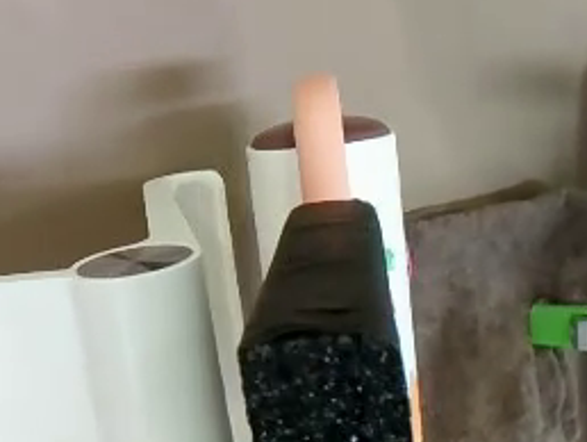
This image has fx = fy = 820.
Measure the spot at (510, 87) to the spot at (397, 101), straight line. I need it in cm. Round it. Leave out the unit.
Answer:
9
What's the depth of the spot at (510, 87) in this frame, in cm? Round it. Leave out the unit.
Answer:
40
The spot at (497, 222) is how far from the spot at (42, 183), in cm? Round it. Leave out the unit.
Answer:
22
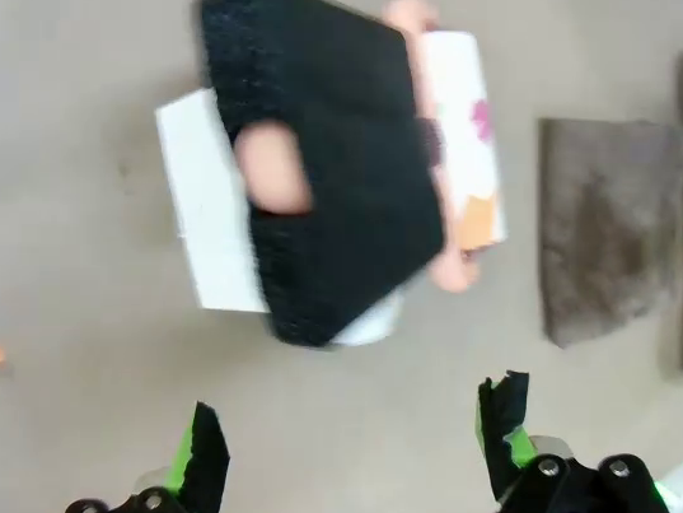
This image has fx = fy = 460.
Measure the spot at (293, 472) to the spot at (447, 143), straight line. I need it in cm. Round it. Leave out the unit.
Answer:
21
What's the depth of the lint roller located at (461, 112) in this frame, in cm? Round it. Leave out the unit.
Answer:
19
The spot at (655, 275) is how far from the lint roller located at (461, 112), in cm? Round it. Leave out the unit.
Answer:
26
